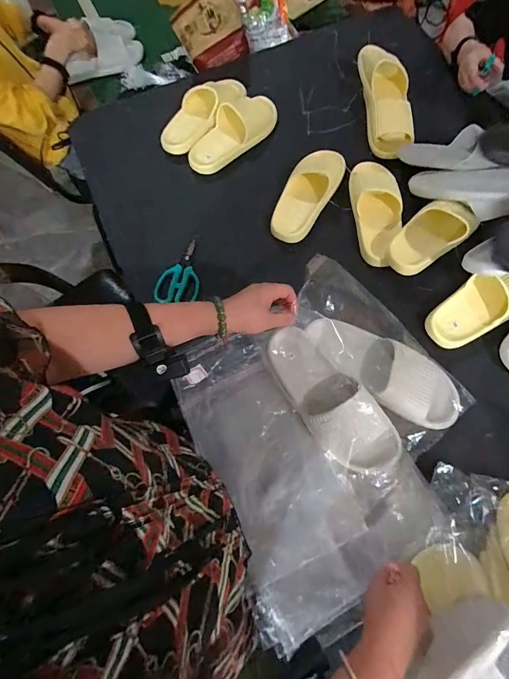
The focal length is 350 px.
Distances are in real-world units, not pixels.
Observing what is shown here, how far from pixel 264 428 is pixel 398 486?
23.6cm

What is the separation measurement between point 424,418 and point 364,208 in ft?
1.387

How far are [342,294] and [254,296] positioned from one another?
0.218 meters

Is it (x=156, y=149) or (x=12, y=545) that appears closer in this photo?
(x=12, y=545)

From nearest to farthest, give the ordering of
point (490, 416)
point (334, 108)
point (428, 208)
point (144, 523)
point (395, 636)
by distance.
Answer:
point (144, 523)
point (395, 636)
point (490, 416)
point (428, 208)
point (334, 108)

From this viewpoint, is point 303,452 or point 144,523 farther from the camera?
point 303,452

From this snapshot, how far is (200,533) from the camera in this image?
0.341 meters

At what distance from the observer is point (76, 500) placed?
238 mm

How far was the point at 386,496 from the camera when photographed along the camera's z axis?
560mm

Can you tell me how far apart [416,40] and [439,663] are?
128.8cm

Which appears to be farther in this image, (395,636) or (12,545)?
(395,636)

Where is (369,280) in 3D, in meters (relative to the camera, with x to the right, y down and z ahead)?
(0.240, -0.122, 0.685)

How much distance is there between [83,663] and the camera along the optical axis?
0.660ft

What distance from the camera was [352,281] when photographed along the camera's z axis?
613 mm

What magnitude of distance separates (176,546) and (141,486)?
0.058 metres

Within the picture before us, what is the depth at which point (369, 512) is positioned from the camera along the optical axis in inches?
21.98

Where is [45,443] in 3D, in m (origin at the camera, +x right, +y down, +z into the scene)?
(-0.131, 0.065, 0.246)

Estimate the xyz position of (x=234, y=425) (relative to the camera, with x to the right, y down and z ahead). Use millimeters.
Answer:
(-27, 145, 622)

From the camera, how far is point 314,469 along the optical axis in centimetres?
57.8

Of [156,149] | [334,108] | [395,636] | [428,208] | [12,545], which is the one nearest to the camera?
[12,545]

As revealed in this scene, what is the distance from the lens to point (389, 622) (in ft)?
1.278

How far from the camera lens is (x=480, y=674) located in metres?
0.356

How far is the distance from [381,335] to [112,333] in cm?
43.7
